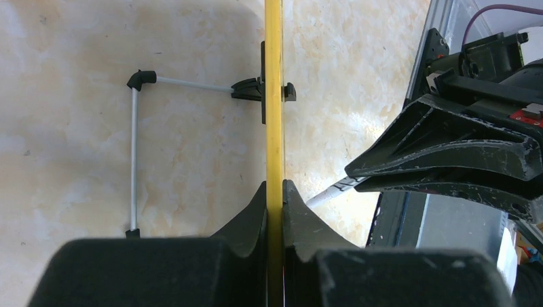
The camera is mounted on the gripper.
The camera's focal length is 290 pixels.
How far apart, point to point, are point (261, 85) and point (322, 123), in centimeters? 10.6 cm
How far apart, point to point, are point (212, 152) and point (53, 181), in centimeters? 13.0 cm
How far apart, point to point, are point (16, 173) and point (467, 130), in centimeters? 30.6 cm
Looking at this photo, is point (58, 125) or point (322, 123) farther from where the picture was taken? point (322, 123)
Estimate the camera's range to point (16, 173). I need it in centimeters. 20.9 cm
